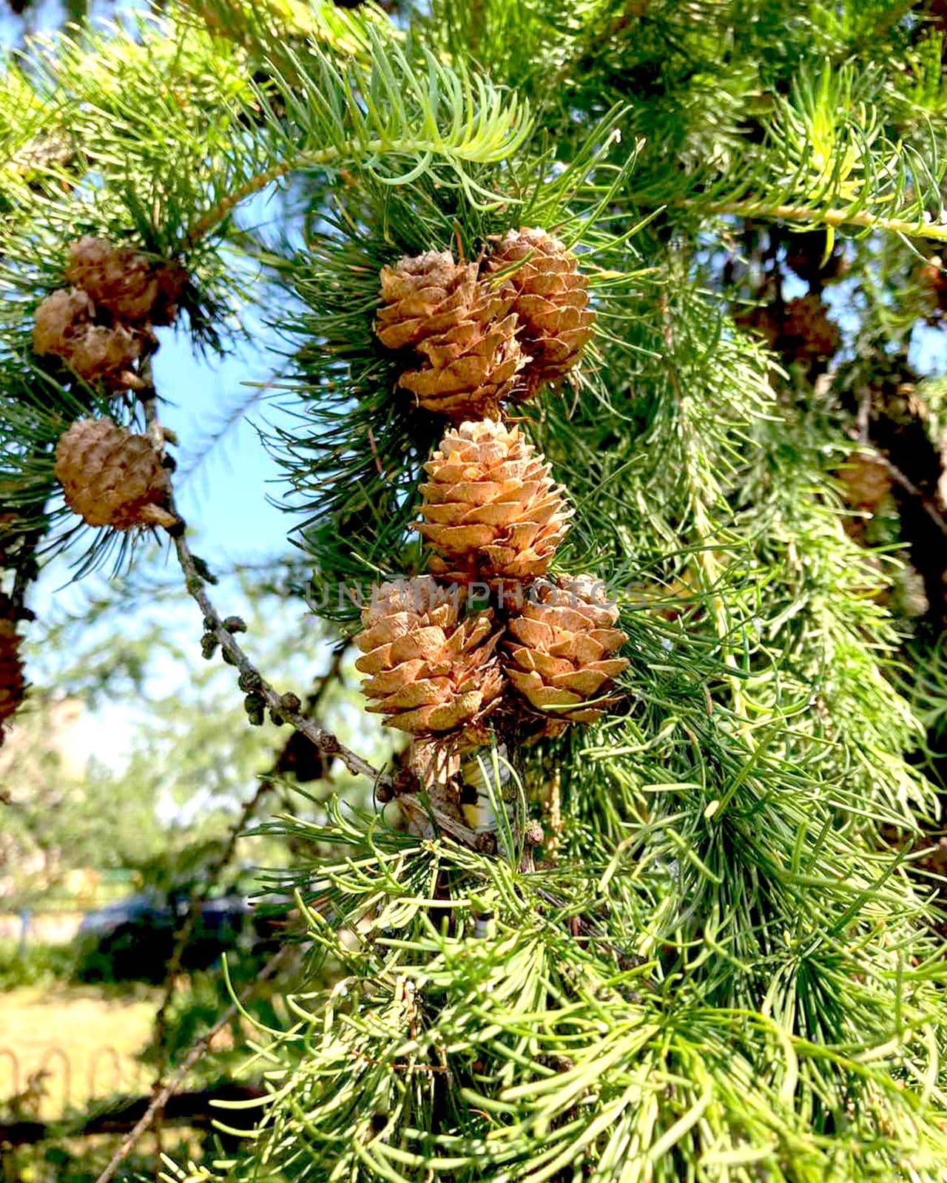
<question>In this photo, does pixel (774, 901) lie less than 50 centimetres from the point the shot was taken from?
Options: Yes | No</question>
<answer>Yes</answer>
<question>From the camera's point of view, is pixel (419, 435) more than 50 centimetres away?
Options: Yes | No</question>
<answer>No</answer>
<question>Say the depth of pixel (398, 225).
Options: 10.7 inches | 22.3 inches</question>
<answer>10.7 inches</answer>
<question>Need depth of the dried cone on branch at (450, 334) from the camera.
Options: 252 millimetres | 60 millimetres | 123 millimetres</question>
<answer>252 millimetres</answer>
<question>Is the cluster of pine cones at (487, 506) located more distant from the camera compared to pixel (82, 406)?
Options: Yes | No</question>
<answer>No</answer>
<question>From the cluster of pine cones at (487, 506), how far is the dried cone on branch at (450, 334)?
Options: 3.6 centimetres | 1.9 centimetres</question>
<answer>3.6 centimetres</answer>
